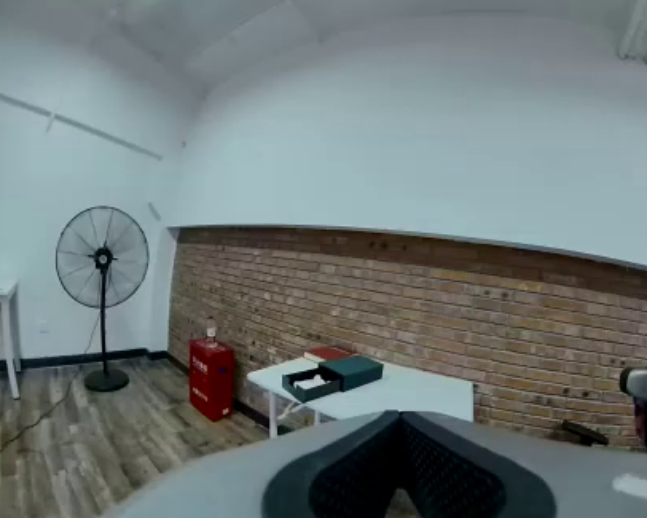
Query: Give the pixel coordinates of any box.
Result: (306,380)
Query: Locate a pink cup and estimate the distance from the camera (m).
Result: I can't see the pink cup here.
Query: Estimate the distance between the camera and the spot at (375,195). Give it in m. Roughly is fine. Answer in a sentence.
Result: In this image, the depth of the spot at (375,195) is roughly 1.21 m.
